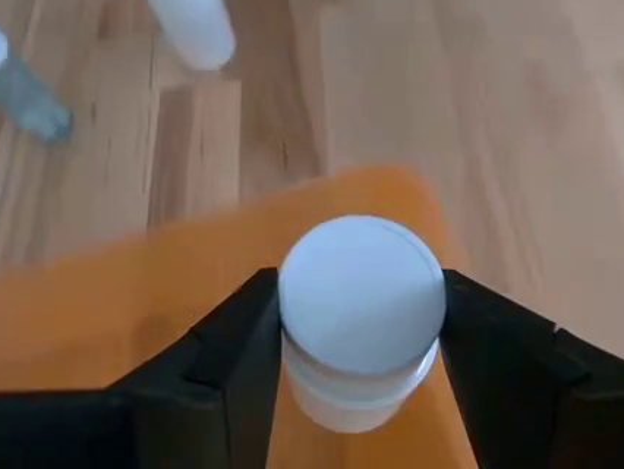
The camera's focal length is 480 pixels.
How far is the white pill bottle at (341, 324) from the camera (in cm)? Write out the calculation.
Actual span ≈ 3.1 cm
Opposite edges: (281, 324), (443, 324)
Span in pixels = 443 - 281 = 162 px
Depth = focal length · actual span / span in pixels = 480 · 3.1 / 162 = 9.2 cm
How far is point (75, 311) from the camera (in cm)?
15.7
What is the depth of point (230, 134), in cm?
24.2
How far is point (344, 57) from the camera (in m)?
0.255
